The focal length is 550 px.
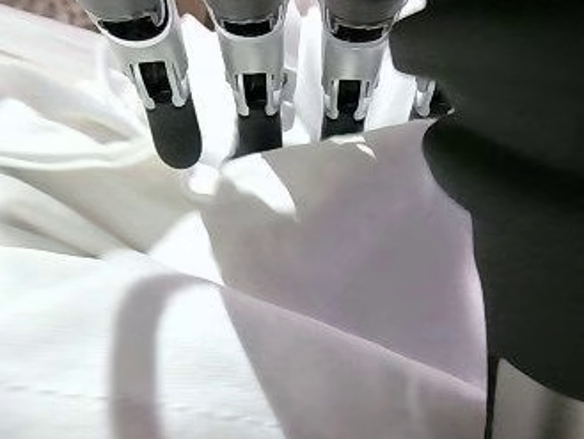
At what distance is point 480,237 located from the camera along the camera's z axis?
6.4cm

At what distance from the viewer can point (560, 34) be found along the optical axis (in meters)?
0.048

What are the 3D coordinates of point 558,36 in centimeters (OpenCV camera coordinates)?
(2.2, -1.5, 4.8)

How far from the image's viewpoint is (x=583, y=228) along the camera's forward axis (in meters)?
0.051

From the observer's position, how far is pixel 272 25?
0.135 metres

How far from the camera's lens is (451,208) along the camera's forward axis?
124 mm

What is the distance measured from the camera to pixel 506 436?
0.230ft

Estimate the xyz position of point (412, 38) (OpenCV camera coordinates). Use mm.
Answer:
(13, -19, 62)

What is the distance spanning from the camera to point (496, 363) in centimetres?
6.9

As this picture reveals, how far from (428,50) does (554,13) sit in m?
0.014

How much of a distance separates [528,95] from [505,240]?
0.015 meters

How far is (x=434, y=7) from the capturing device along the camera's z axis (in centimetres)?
5.8

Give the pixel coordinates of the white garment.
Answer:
(66, 342)
